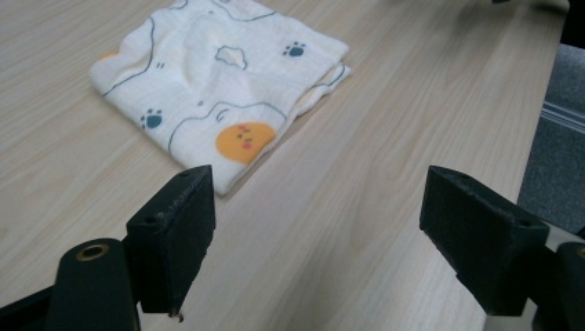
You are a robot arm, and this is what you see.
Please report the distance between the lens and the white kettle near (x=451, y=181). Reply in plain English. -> I can't answer that: there isn't a white kettle in the photo.
In this picture, how far from the camera is point (x=335, y=122)? Reply in plain English. -> Estimated at 0.214 meters.
Work out how far point (x=73, y=152) is from the camera's viewpoint. Reply in plain English. -> About 0.199 meters from the camera.
